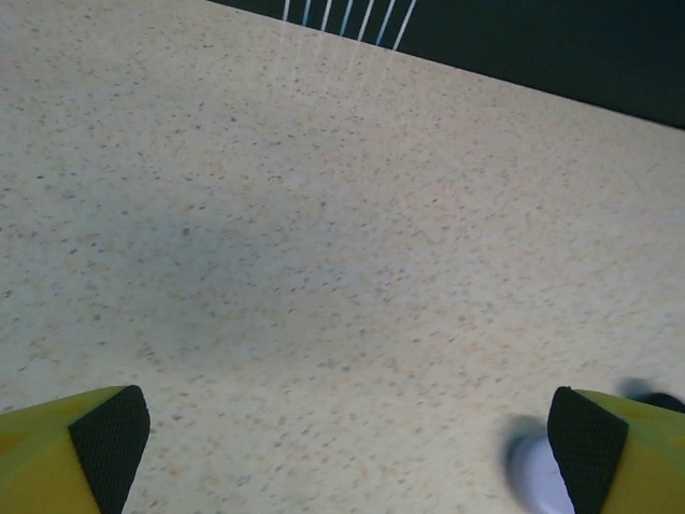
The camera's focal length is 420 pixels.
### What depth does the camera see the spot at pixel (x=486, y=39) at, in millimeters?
Roughly 409mm.

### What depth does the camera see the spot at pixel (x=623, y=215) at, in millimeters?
Roughly 388mm.

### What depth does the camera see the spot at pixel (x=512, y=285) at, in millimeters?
Roughly 311mm.

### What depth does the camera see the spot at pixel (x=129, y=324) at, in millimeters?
Roughly 228mm.

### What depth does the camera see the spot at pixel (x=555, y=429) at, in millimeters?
Roughly 94mm.

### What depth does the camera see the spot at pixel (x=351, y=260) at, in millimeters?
Roughly 285mm.

